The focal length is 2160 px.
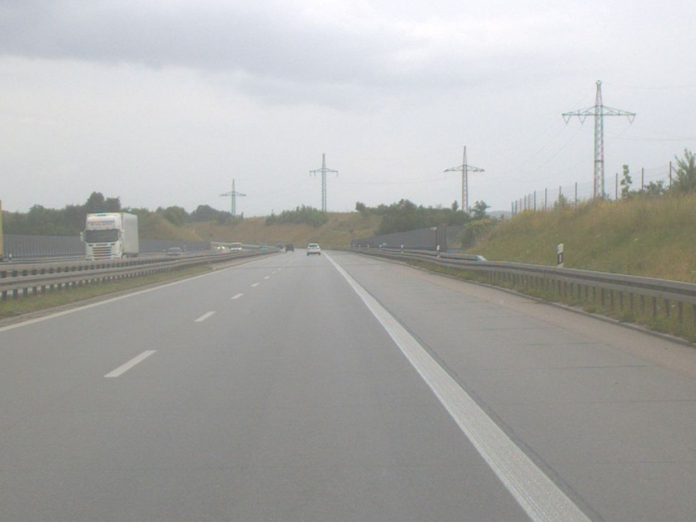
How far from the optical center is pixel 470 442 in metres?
16.4

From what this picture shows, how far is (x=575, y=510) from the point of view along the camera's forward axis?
40.3 ft

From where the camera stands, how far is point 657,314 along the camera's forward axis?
125ft

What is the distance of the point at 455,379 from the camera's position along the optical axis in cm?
2340

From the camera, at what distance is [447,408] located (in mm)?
19430

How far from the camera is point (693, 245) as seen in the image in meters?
49.0

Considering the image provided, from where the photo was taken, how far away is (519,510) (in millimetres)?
12313

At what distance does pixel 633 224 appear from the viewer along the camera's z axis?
63542 millimetres
